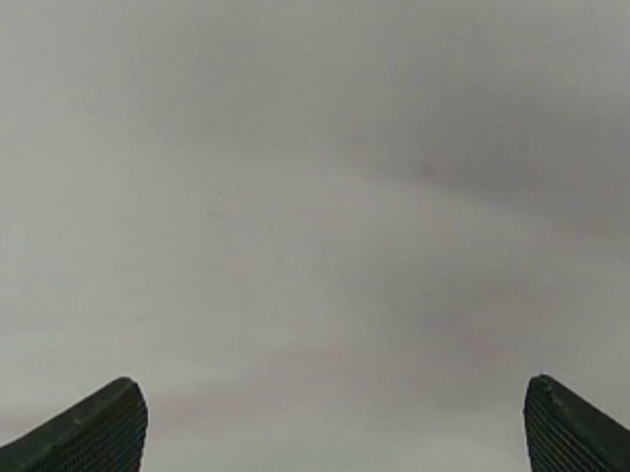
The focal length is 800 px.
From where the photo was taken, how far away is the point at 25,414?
10.86 inches

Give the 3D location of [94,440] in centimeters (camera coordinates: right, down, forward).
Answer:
(-3.4, 3.2, 12.3)

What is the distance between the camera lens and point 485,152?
194 mm

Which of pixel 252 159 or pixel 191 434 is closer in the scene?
pixel 252 159

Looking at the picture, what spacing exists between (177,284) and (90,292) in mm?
31

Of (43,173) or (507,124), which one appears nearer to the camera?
(507,124)

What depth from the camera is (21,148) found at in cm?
23.7

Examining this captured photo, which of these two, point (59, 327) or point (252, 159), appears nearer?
point (252, 159)

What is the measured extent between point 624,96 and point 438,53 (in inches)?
1.73

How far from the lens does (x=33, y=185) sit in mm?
240

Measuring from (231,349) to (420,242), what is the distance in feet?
0.227

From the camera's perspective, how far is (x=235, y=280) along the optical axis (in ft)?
0.753

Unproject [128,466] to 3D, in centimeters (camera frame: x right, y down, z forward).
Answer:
(-3.2, 4.0, 13.8)

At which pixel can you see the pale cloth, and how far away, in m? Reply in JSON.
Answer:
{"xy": [319, 102], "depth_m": 0.203}

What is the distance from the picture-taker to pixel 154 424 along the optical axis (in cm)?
25.8

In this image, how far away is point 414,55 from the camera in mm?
192

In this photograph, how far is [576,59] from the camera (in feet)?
0.591

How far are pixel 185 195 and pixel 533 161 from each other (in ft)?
0.312
